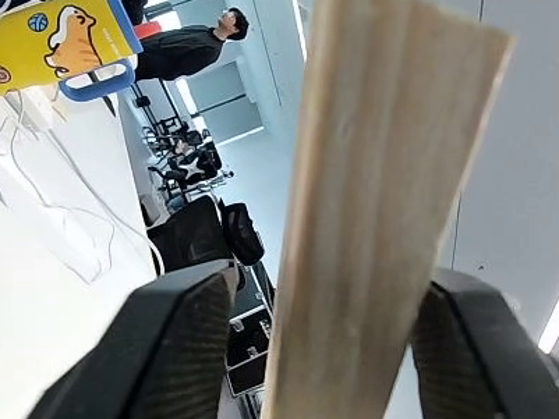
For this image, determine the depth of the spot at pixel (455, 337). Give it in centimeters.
6.8 cm
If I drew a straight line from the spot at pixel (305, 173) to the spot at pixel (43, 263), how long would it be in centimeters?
52.9 cm
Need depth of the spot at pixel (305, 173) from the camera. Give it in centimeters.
7.2 cm
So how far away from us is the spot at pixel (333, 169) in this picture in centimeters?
7.1 cm
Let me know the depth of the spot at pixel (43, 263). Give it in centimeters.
51.6 cm
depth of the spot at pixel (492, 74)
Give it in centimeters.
6.8 cm
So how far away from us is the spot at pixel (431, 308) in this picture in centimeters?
8.0 cm
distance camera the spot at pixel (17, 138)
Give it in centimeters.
62.5 cm
